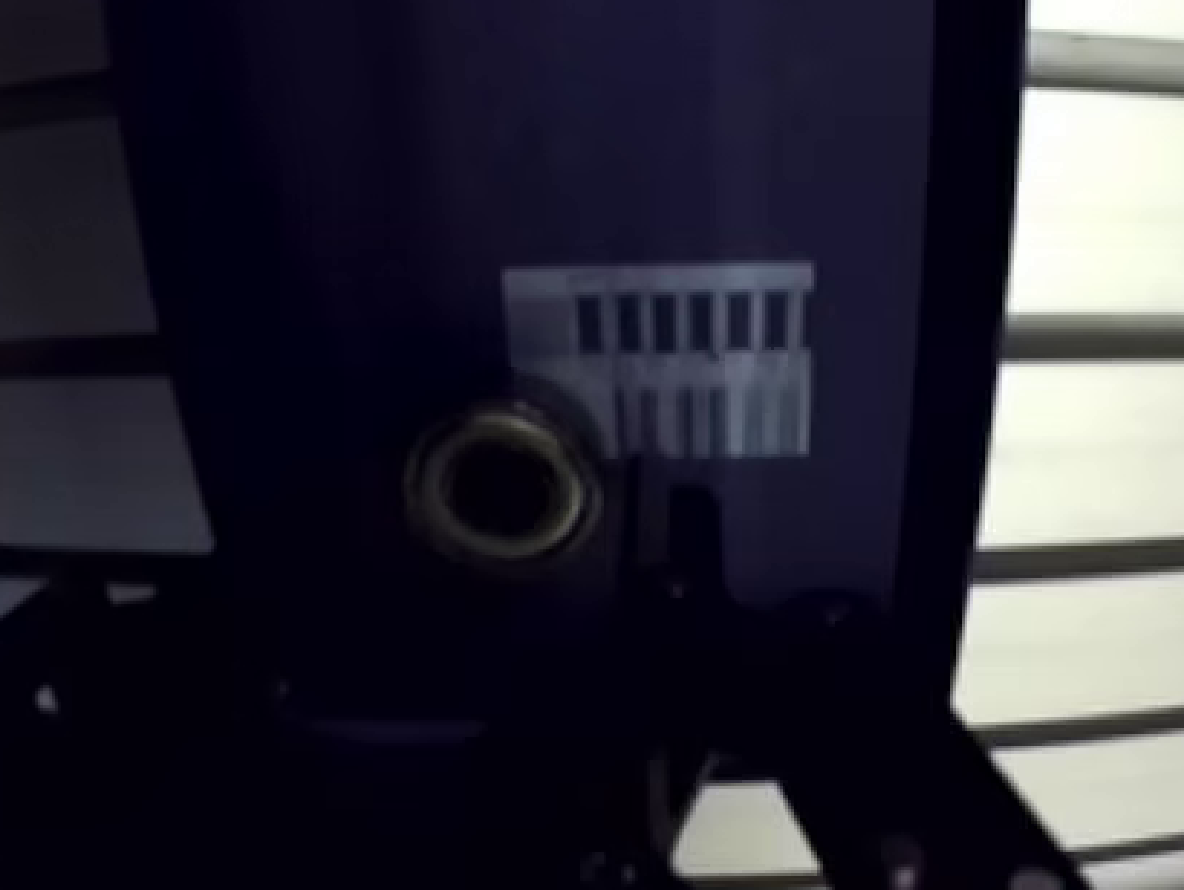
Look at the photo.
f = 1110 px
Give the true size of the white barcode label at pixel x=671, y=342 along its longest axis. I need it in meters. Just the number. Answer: 0.049
